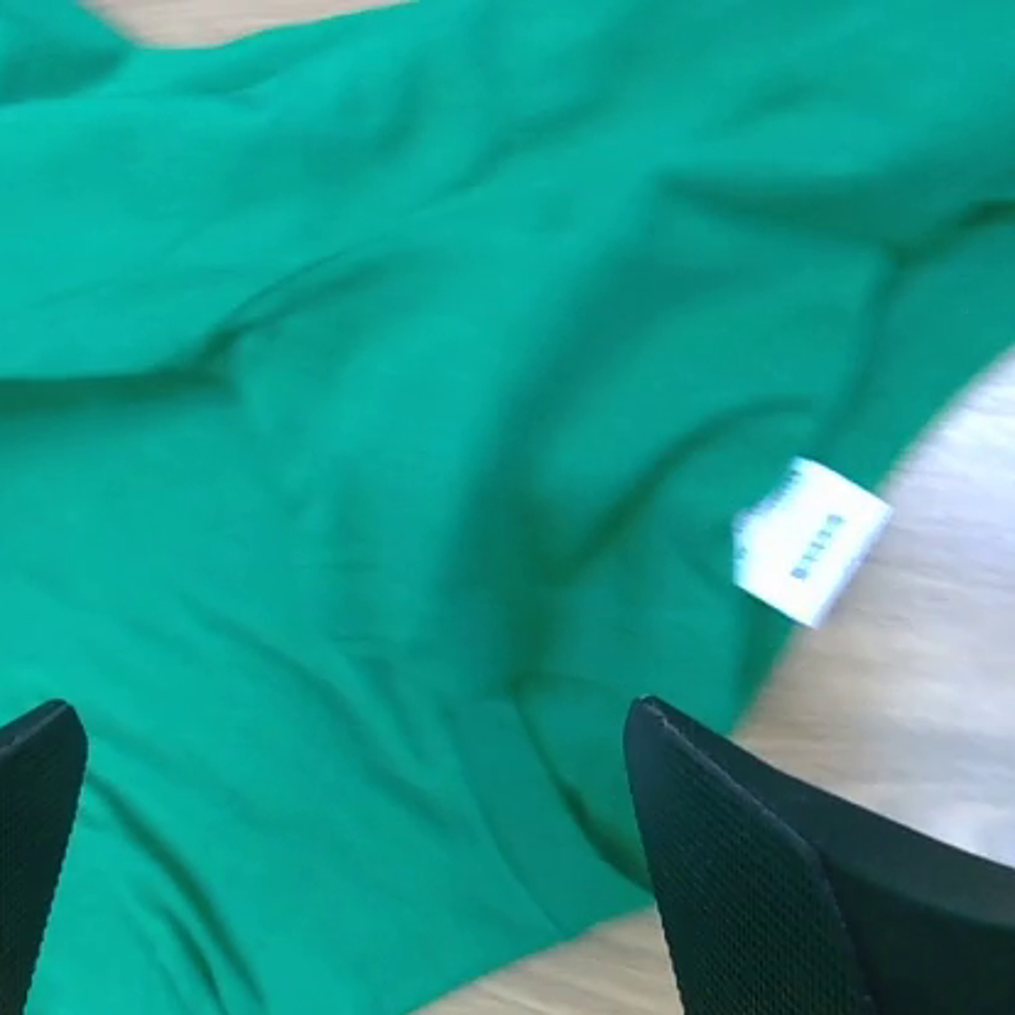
Was the camera aimed too far right to have the green cloth near (307,398) centred?
yes
If the green cloth near (307,398) slid sideways at a constant speed, which way, left or right, would get it out of the photo later?
right
